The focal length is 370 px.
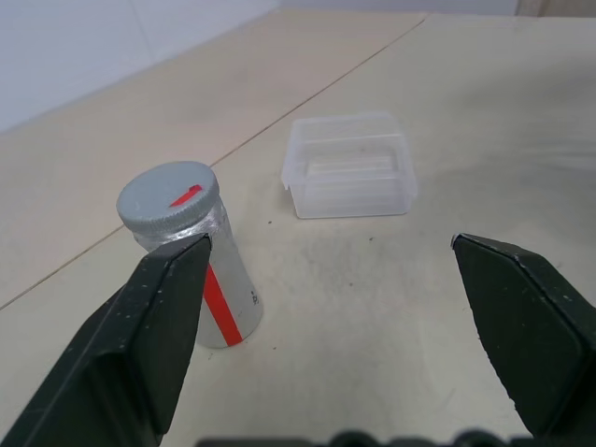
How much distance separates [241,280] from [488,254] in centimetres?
14.7

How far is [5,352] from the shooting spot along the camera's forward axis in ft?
0.78

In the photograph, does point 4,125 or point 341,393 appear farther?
point 4,125

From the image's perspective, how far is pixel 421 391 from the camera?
183 millimetres

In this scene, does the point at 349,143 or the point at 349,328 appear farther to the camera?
the point at 349,143

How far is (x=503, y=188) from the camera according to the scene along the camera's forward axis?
0.28m

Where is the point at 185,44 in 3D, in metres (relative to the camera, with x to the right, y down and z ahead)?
(-0.218, -0.348, 0.710)

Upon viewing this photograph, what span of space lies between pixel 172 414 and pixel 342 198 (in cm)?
23.1

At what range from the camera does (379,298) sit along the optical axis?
0.23 m

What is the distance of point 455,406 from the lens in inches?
6.88

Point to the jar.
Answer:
(209,279)

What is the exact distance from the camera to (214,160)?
1.239 ft

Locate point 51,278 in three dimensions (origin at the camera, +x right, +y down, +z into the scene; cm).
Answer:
(-19.1, 4.2, 28.2)

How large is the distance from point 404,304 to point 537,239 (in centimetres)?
10.5

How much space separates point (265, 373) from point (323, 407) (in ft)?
0.12

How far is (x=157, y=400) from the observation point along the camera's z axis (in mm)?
66

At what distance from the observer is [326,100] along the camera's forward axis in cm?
44.9

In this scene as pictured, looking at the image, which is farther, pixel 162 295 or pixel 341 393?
pixel 341 393
